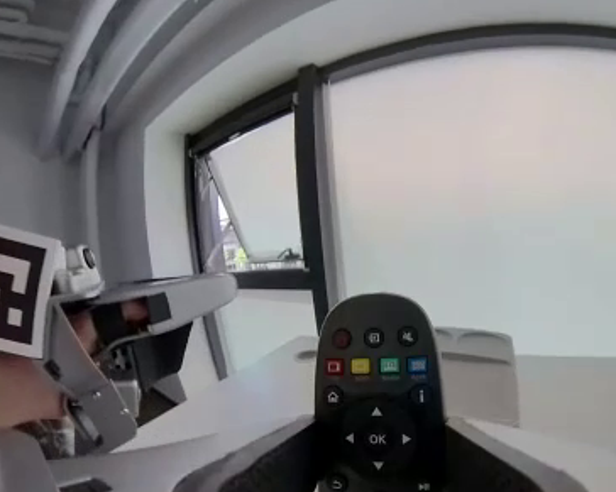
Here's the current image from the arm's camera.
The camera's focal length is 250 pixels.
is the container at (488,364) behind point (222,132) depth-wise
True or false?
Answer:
false
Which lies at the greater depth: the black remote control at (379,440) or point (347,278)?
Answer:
point (347,278)
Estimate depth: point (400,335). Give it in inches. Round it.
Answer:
4 inches
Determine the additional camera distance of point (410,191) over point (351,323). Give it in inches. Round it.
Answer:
30 inches
